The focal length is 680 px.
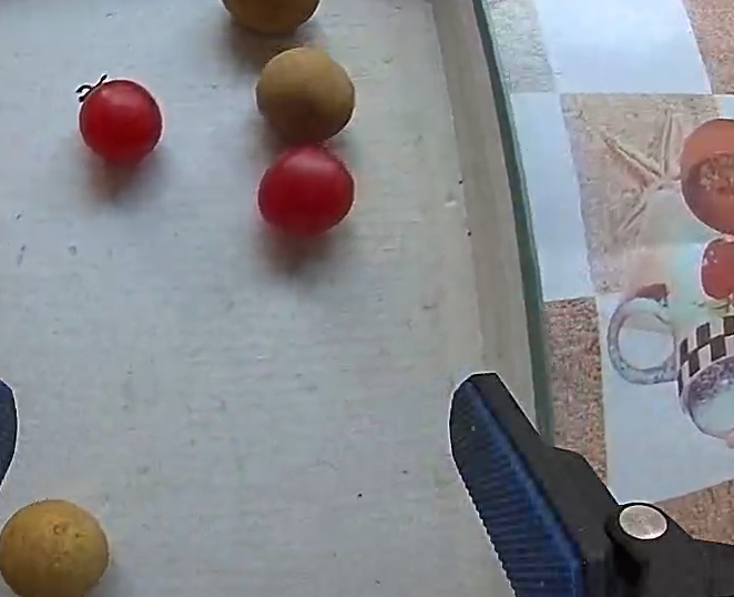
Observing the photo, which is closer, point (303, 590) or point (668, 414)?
point (303, 590)

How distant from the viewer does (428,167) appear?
7.51 inches

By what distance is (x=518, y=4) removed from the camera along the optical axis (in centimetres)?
20.9

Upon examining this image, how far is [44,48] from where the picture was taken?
177 millimetres

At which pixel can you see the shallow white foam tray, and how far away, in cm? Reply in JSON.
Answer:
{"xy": [459, 63], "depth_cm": 18.5}

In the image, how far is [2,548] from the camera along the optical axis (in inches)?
5.33

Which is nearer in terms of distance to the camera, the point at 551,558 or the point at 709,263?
the point at 551,558

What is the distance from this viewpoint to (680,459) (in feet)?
0.630

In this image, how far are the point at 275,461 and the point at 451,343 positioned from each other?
55 millimetres

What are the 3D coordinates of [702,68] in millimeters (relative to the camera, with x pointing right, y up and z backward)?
(125, 76, -217)

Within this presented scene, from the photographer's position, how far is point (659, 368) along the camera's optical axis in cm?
19.5

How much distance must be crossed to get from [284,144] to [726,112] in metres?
0.159

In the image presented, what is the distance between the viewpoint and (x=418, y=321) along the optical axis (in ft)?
0.597

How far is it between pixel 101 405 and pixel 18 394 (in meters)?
0.023

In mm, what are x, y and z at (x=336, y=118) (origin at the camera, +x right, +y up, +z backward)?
(-7, 47, -174)

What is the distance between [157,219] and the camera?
174 mm

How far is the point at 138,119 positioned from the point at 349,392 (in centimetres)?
8.8

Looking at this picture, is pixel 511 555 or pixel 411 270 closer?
pixel 511 555
